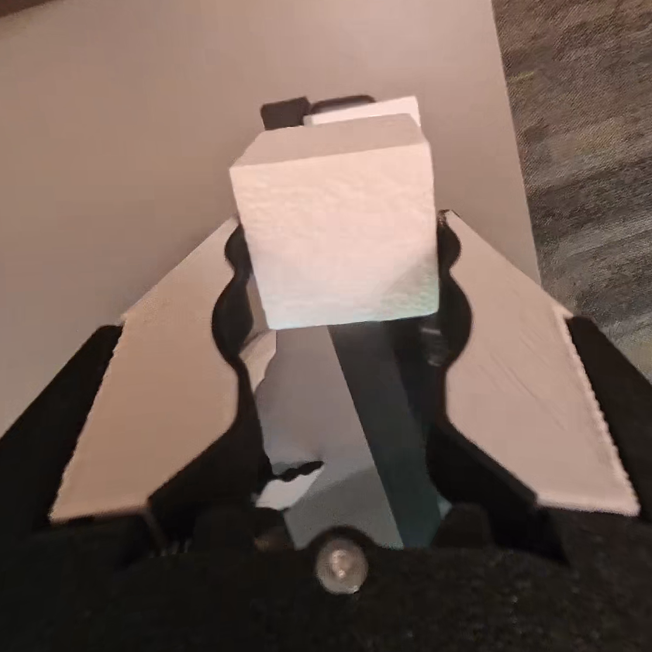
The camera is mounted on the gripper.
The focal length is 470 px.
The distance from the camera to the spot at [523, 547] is 7 cm.
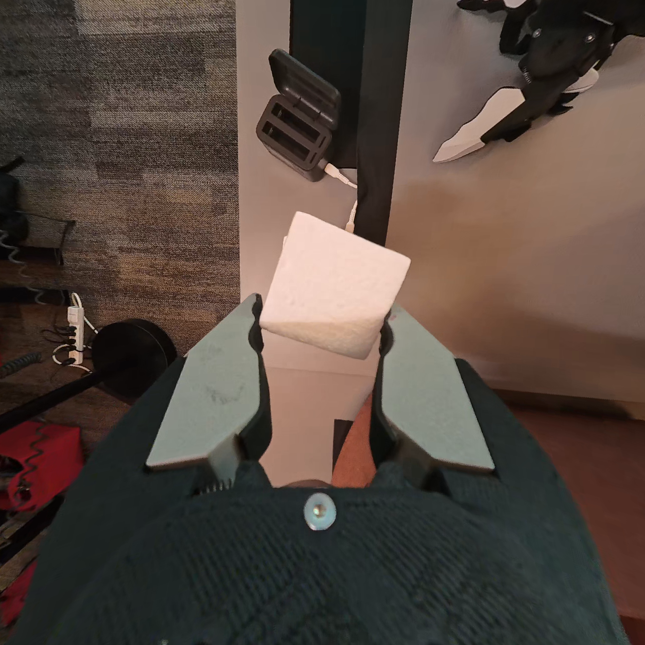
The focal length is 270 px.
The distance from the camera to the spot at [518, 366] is 36 cm.
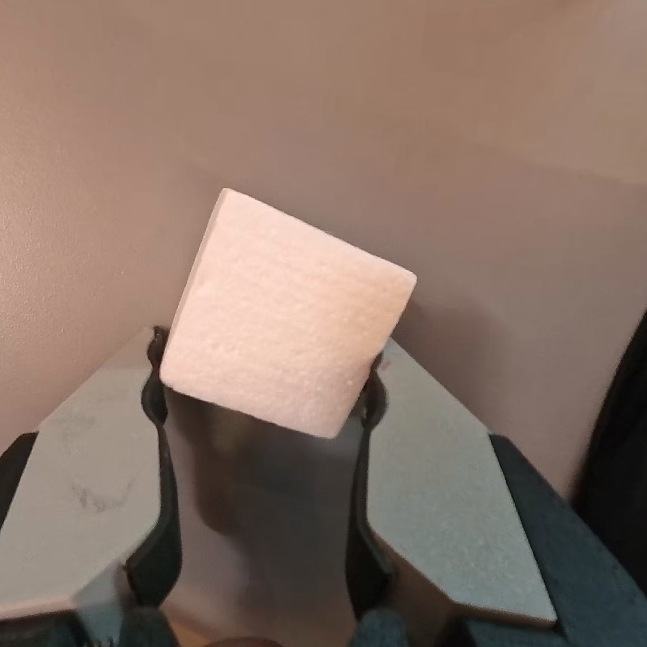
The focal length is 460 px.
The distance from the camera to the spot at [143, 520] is 7 cm.
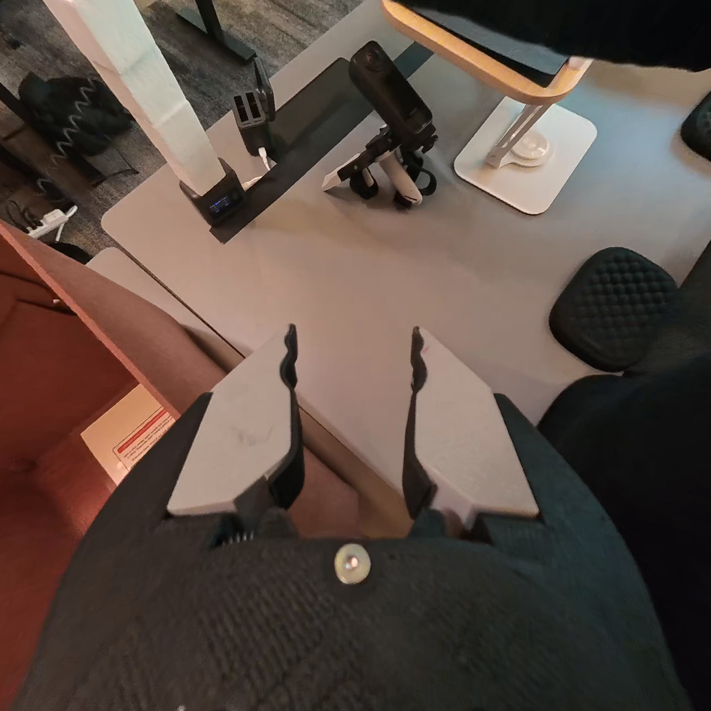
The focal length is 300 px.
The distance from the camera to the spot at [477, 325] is 43 cm.
